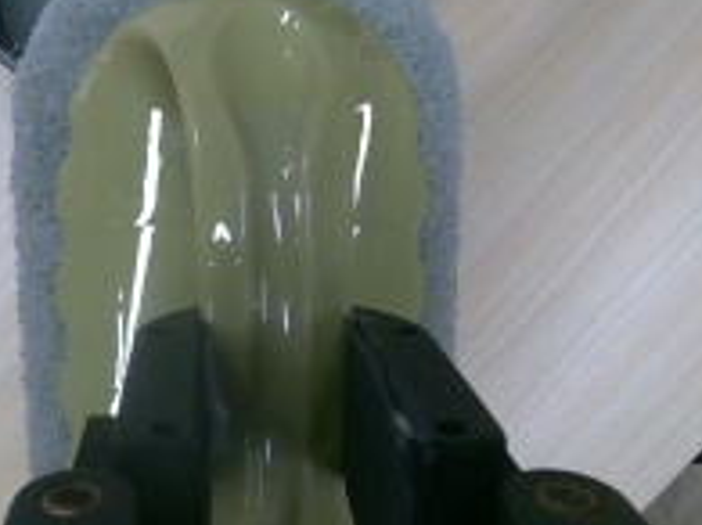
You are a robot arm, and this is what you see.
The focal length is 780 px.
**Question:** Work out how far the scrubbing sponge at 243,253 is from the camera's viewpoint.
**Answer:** ~3.9 inches

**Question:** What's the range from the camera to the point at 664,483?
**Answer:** ~11.5 inches

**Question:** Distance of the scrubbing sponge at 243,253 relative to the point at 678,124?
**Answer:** ~8.6 inches

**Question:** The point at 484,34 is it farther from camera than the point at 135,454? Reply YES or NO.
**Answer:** YES

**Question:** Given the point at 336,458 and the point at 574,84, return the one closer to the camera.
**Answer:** the point at 336,458

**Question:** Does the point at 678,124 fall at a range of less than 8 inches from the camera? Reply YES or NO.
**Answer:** NO

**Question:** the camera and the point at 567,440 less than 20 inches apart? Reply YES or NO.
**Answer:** YES

